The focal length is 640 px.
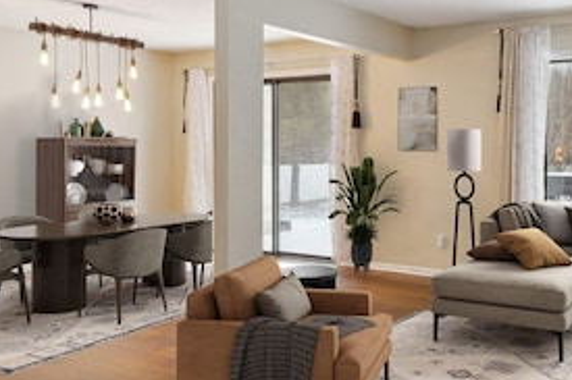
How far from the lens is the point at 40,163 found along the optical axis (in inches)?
296

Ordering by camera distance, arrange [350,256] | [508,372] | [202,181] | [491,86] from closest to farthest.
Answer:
[508,372]
[491,86]
[350,256]
[202,181]

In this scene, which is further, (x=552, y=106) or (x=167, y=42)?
(x=167, y=42)

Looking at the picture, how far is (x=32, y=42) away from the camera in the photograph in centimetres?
751

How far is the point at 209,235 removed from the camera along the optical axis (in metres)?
6.25

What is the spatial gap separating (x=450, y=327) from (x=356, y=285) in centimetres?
167

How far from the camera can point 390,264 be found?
22.7 feet

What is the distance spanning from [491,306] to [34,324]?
3455mm

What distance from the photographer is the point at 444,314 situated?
4388 millimetres

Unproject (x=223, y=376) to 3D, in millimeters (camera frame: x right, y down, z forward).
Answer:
(-267, 892, 3253)

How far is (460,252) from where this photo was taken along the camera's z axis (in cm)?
637

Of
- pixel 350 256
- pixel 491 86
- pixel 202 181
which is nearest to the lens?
pixel 491 86

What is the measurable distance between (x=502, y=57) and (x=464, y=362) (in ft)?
10.5

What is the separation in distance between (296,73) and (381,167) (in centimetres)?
167

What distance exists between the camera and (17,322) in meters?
5.47

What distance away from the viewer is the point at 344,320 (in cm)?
346

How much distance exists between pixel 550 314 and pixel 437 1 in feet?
9.32

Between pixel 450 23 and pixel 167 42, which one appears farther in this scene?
pixel 167 42

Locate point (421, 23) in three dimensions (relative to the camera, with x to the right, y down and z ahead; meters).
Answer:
(1.39, -1.70, 6.26)

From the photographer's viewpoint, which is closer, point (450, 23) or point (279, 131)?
point (450, 23)

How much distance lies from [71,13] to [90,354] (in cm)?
335

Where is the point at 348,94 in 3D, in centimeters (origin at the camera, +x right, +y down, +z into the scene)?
(73, -108, 711)

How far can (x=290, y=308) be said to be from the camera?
11.1ft
